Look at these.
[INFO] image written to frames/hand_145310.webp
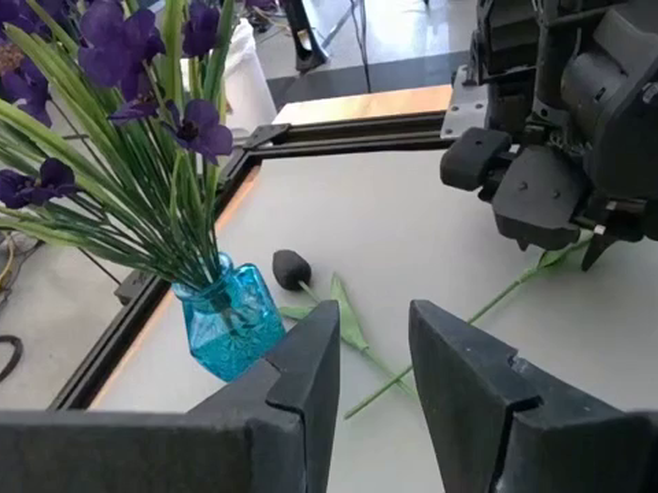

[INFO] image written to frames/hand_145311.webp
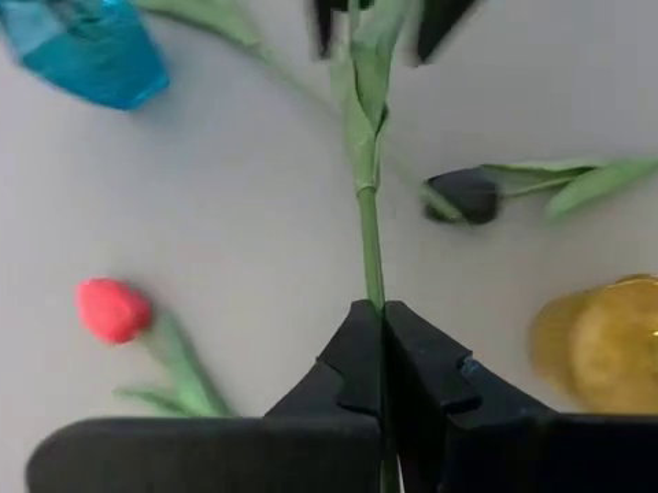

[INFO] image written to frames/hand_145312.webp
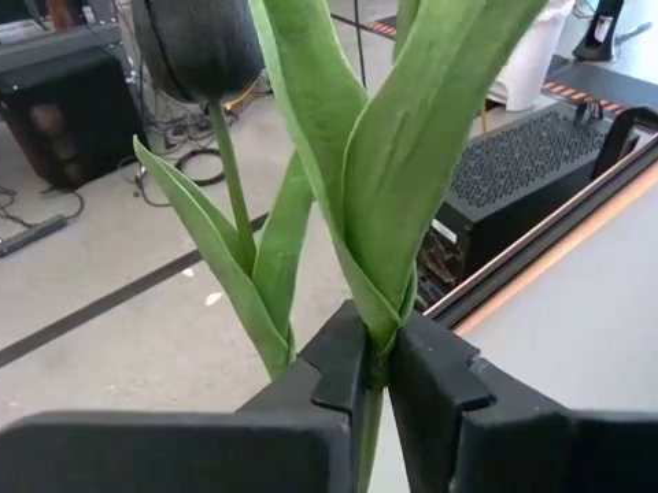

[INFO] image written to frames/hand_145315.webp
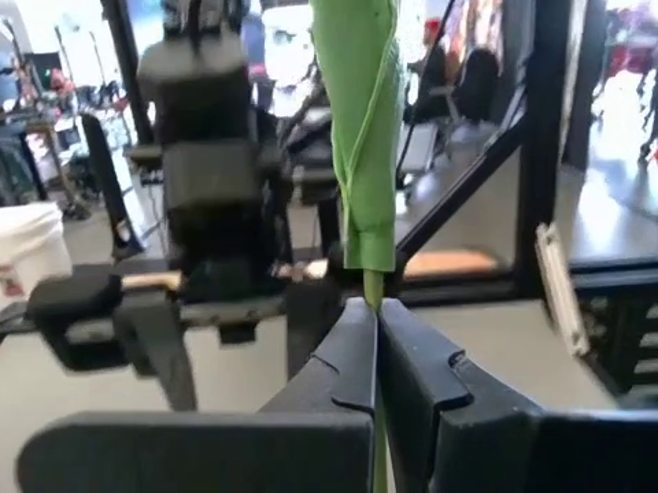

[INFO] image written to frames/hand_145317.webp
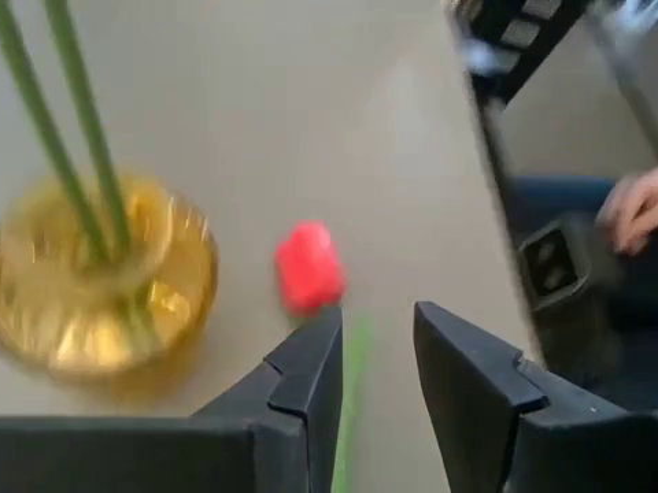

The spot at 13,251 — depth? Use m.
0.122 m.
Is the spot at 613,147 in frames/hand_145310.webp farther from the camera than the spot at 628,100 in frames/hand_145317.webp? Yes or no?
No.
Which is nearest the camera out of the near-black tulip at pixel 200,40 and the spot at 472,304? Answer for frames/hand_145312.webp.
The near-black tulip at pixel 200,40.
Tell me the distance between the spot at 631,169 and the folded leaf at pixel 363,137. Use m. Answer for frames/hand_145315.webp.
4.068 m.
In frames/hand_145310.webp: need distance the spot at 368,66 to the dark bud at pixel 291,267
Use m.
2.751 m.
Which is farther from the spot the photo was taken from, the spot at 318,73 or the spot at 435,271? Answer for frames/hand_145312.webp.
The spot at 435,271.
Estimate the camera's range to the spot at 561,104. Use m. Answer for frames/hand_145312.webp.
1.264 m.
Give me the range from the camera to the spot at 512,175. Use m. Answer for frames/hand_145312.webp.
1.019 m.
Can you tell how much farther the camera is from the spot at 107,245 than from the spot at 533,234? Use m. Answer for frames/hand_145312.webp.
1.376 m.
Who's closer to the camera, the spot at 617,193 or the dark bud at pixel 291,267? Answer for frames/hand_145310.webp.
The spot at 617,193.
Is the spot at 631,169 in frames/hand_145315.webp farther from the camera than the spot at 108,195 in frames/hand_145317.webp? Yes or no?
Yes.
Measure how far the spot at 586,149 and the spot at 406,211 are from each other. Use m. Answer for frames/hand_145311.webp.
0.121 m.
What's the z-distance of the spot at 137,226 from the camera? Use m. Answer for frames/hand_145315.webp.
3.417 m.
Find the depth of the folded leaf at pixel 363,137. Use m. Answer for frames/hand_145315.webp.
0.101 m.
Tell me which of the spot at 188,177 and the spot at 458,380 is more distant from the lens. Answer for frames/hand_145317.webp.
The spot at 188,177.
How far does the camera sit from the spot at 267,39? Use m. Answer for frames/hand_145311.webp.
0.312 m.
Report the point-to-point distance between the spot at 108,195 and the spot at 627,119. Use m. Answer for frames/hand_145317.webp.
2.489 m.
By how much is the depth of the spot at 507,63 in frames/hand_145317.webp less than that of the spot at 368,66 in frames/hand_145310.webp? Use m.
2.289 m.
